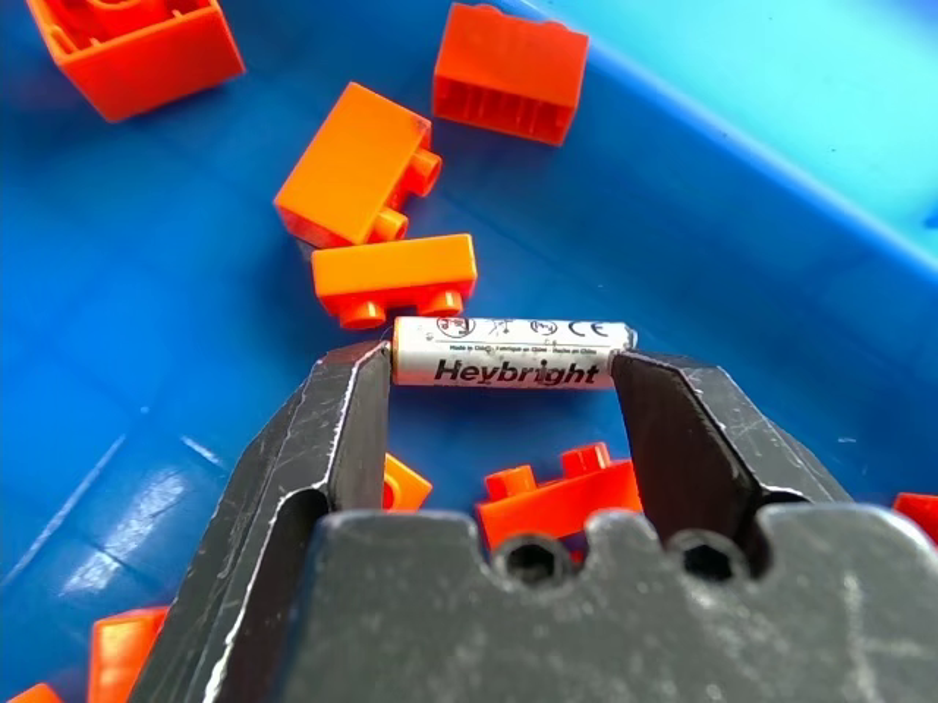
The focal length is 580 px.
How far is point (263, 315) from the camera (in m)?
0.121
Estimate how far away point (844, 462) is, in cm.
12.6
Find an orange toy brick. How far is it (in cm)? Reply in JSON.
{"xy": [367, 160], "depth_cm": 11.5}
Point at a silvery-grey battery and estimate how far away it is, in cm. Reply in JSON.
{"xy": [437, 350], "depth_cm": 10.9}
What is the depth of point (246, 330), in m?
0.120
